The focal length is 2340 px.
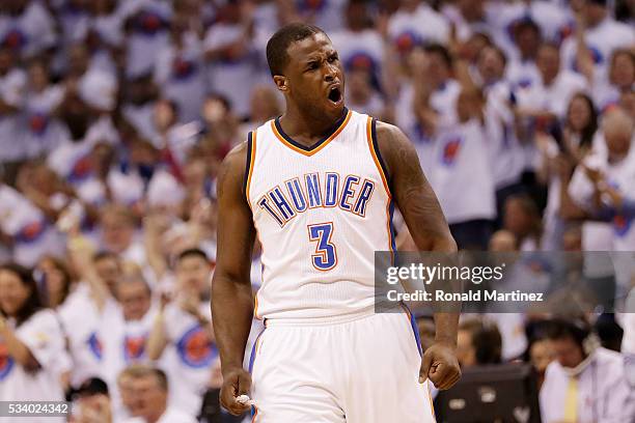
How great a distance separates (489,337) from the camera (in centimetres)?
1435

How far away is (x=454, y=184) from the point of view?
61.8ft

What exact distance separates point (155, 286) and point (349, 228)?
1033 centimetres

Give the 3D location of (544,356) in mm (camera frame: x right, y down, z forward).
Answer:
(1357, 867, 14039)

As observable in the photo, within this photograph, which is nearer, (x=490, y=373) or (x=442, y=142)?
(x=490, y=373)

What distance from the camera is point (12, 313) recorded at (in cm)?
1503

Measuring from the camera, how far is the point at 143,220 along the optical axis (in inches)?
790

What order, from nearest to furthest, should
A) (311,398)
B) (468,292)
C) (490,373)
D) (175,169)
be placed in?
(311,398), (468,292), (490,373), (175,169)

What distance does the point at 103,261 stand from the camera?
60.0 ft

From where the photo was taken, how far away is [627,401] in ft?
42.7

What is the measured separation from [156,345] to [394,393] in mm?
8505

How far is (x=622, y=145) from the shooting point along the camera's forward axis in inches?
659

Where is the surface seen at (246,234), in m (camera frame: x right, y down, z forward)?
(-0.26, 0.08, 8.49)

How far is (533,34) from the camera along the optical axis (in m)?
20.4

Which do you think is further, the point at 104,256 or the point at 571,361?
the point at 104,256

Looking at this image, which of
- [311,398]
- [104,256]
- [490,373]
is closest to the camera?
[311,398]

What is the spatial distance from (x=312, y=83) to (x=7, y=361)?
22.4 ft

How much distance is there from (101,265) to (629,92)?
4.30 meters

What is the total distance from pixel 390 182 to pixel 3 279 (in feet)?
23.6

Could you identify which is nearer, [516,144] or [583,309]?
[583,309]

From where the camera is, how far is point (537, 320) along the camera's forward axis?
1452cm

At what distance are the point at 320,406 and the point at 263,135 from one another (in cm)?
122

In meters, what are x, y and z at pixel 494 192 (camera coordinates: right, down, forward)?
(1.44, -0.16, 19.11)
